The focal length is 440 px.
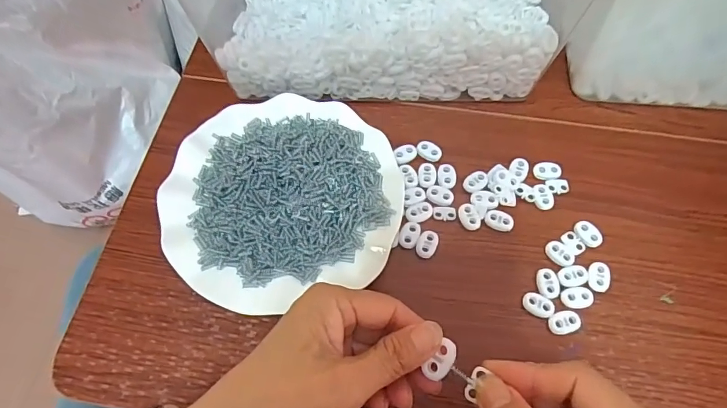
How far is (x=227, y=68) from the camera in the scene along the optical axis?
375 millimetres

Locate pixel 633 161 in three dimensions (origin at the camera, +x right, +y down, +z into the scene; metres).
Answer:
(0.236, -0.037, 0.383)

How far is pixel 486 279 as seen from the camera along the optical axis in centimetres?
33.7

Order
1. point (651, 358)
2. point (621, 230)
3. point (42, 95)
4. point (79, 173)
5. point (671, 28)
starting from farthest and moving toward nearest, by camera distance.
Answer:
point (79, 173) → point (42, 95) → point (671, 28) → point (621, 230) → point (651, 358)

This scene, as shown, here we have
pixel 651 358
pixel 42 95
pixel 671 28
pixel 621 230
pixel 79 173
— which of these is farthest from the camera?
pixel 79 173

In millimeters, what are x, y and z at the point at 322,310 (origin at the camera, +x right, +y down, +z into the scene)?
(-21, 55, 226)

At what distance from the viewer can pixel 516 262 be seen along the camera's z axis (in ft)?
1.12

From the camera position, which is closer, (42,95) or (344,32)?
(344,32)

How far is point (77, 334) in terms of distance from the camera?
12.59 inches

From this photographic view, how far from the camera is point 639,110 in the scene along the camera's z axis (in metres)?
0.40

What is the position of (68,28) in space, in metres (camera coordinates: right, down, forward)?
(-0.445, -0.264, 0.660)

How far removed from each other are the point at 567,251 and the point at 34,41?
76.1 cm

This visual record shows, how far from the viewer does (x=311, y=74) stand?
379 millimetres

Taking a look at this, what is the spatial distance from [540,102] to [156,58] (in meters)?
0.72

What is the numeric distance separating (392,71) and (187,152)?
183 millimetres

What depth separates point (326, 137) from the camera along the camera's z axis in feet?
1.19

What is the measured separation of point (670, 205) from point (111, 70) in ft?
2.70

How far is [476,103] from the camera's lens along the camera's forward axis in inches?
16.10

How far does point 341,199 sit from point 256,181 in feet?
0.23

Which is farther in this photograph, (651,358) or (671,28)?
(671,28)

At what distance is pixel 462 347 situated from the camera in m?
0.32

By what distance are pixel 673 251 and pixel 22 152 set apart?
2.711 feet

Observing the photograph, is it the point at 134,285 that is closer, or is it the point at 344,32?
the point at 134,285
